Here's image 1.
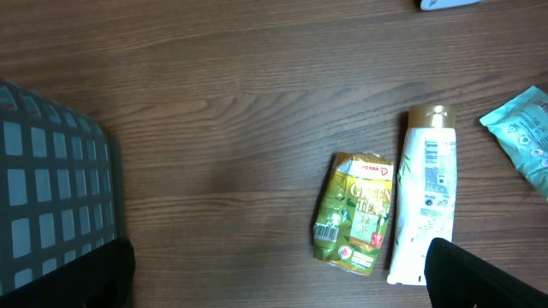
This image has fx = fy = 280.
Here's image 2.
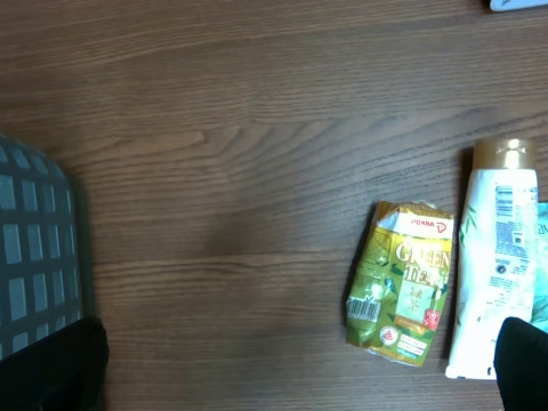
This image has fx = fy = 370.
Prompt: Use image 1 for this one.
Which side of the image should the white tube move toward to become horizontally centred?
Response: left

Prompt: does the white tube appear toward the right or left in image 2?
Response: right

